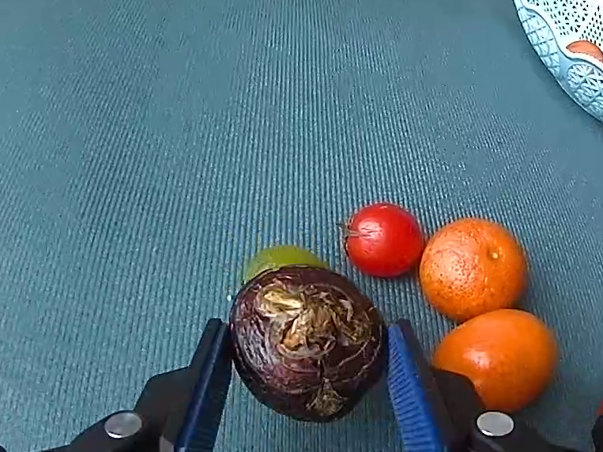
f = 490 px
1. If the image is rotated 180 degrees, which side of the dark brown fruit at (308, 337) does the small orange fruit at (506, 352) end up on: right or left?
left
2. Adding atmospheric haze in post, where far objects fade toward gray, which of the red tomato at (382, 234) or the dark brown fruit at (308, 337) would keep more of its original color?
the dark brown fruit
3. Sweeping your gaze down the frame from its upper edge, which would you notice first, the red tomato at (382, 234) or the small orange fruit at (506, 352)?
the red tomato
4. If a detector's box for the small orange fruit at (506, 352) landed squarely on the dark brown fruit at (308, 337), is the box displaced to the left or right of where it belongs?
left
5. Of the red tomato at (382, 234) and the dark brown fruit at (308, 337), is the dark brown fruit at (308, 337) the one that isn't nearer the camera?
no
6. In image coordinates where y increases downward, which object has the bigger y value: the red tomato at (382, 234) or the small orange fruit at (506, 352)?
the small orange fruit
